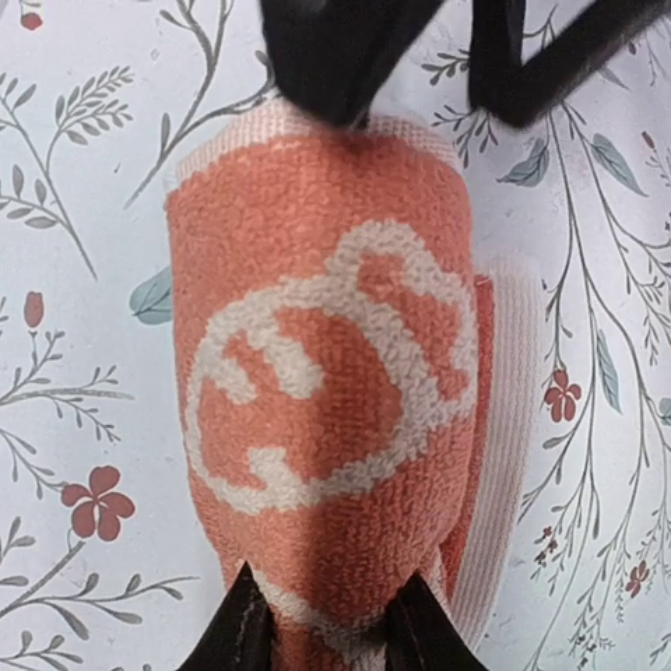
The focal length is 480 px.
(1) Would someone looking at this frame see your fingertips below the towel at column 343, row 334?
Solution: Yes.
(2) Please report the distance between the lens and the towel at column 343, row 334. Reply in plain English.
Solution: The towel at column 343, row 334 has a depth from the camera of 2.6 inches.
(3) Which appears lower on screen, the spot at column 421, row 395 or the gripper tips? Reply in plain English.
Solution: In the picture, the gripper tips appear lower than the spot at column 421, row 395.
